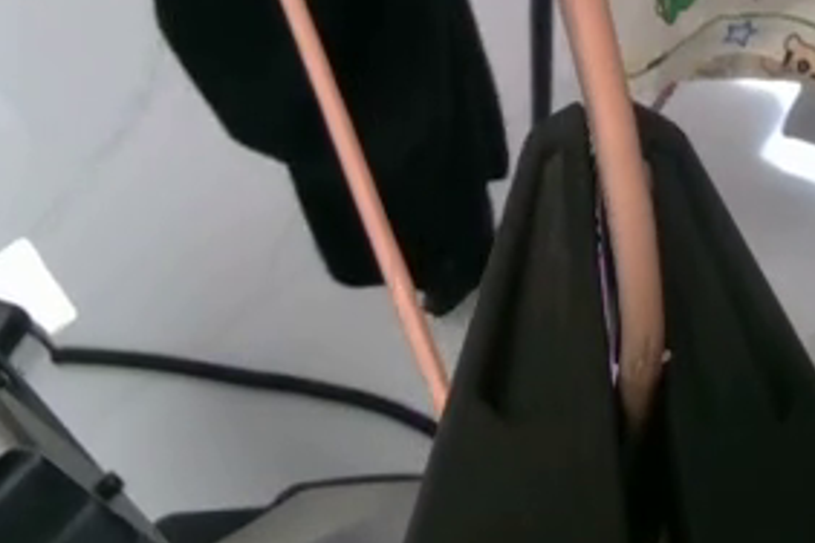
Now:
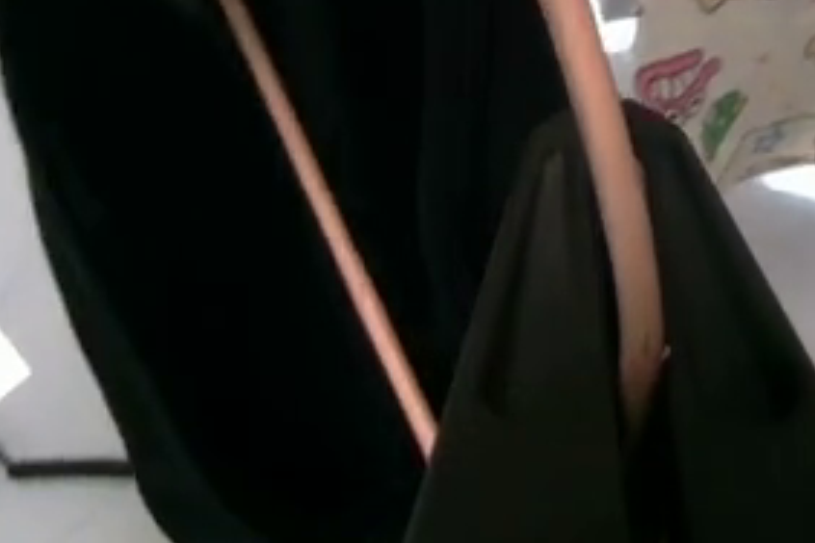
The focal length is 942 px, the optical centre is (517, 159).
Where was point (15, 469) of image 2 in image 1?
[59, 355]
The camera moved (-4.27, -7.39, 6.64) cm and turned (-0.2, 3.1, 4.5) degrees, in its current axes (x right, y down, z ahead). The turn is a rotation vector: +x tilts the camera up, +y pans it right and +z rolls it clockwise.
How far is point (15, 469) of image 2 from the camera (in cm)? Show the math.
Same point in image 1: (59, 355)
Lens distortion: small
With the camera's turn undone = (59, 355) rotated by (0.2, -3.1, -4.5) degrees = (12, 395)
Shift in y = 395 - 469 = -74 px
Pixels from centre = 395 - 159 = 236 px
Depth = (focal length * move down - pixels from centre * move ahead) / shift = (942 * (-7.39) - 236 * 6.64) / (-74) = (-6961.38 - 1567.04) / (-74) = -8528.42 / (-74) = 115.2 cm
